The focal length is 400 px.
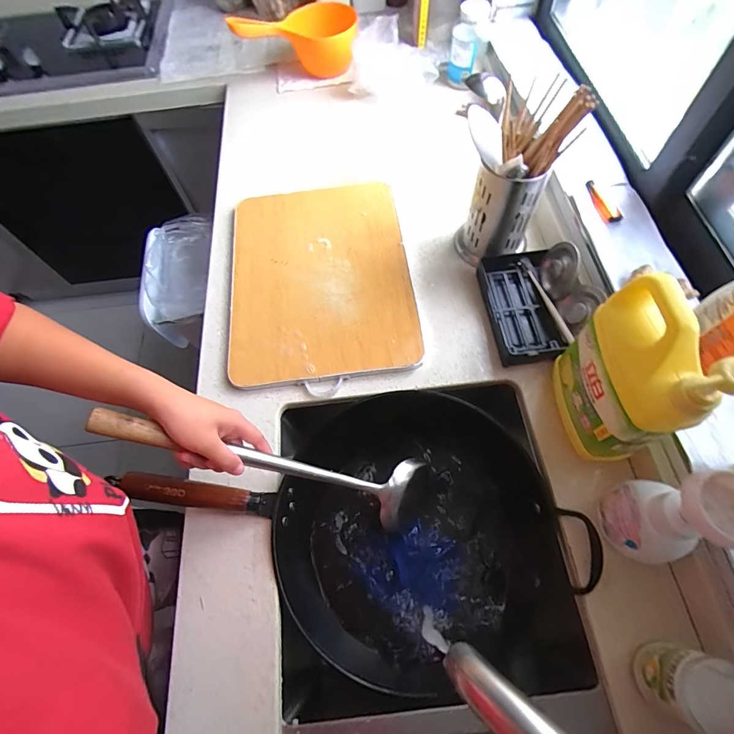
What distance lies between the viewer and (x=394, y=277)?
66.8cm

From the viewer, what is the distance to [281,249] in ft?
2.303

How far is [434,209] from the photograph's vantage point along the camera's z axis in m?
1.273

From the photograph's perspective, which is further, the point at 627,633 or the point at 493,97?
the point at 493,97

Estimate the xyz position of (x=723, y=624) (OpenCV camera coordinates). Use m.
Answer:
(0.365, 0.263, 0.407)

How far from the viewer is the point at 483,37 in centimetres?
83.0

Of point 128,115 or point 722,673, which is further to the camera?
point 128,115

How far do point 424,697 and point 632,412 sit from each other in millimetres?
381

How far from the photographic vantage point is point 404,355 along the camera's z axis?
1.979 feet

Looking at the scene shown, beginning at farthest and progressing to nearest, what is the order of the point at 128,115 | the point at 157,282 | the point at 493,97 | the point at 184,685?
the point at 128,115 > the point at 157,282 > the point at 493,97 > the point at 184,685

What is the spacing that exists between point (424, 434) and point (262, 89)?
0.939 meters

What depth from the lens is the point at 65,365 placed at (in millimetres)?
362

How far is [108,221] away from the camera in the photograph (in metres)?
1.388

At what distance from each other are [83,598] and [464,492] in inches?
18.12

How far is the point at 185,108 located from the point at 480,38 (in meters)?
0.722

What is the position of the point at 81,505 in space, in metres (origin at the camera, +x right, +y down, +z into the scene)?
(-0.214, 0.104, 0.298)

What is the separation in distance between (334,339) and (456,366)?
19.0 centimetres

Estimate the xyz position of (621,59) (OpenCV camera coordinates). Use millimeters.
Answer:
(604, -729, 944)

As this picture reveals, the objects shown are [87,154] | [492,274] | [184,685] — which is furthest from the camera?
[87,154]

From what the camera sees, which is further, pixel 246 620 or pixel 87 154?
pixel 87 154

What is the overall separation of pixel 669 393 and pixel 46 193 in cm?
167.6

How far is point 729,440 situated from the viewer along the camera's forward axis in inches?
18.03

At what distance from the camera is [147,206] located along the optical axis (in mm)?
1331
